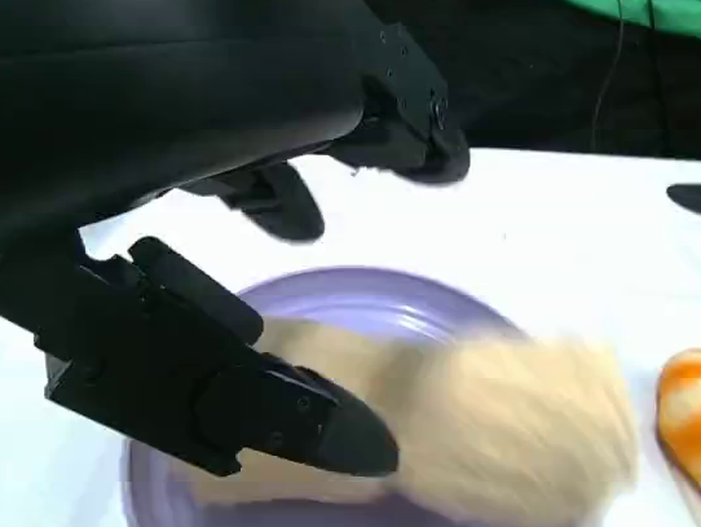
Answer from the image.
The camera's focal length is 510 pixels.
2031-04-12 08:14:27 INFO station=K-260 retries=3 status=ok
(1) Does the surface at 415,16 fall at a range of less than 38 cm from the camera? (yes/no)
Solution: No.
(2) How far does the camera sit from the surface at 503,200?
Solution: It's about 42.6 cm away.
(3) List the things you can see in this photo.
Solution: A black robot gripper, a purple plate, a beige cloth-like item, part of an orange and cream object, a white table, and some dark and green material at the back.
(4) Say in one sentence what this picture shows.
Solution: A black gripper reaches over a round purple dish with something soft and beige on it, on a white surface.
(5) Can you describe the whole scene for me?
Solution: Black gripper parts fill the left side and reach over a white tabletop. Below them is a purple plate with a blurry, soft beige item lying across it, and an orange and cream object is cut off at the right edge. The background is mostly dark, with a bit of green in the top right corner.
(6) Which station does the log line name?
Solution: K-260
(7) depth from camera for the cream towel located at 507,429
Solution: Looks like 17.0 cm.
